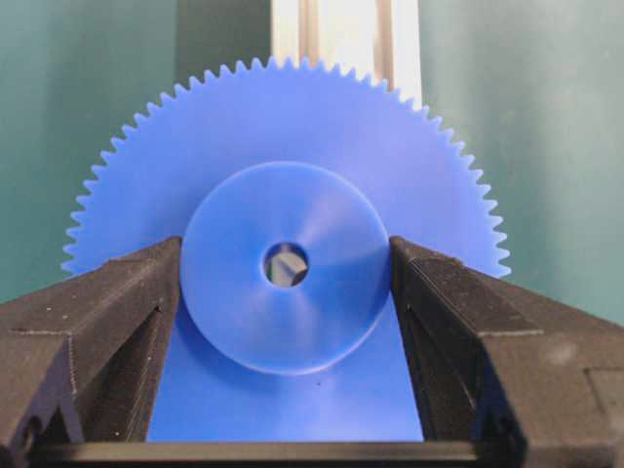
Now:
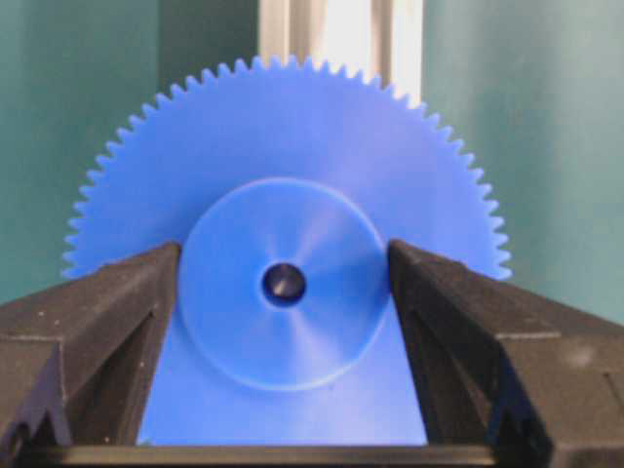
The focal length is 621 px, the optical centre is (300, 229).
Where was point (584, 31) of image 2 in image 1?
out of view
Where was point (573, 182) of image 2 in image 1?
out of view
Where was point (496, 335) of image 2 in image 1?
on the gripper
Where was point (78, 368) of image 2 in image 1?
on the gripper
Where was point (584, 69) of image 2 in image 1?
out of view
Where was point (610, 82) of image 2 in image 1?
out of view
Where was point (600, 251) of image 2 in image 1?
out of view
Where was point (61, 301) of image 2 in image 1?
on the gripper
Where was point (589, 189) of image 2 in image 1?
out of view
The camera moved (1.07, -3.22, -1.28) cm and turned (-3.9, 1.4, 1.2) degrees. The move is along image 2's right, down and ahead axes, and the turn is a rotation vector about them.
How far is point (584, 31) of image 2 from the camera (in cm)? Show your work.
Match in image 1: out of view, so can't triangulate
Depth by eye: about 22.4 cm
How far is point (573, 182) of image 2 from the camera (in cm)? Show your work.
Match in image 1: out of view, so can't triangulate
Depth by eye: about 23.2 cm
